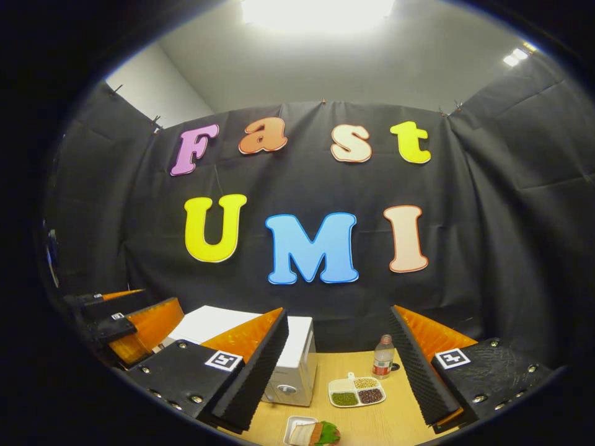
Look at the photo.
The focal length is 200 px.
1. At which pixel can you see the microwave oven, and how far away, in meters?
(294, 365), 0.299 m
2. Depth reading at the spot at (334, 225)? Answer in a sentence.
The range from the camera to the spot at (334, 225) is 0.728 m.
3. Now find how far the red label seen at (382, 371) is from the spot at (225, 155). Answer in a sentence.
The 3D distance between the spot at (225, 155) and the red label seen at (382, 371) comes to 1.105 m.
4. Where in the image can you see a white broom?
The camera can't see the white broom from here.
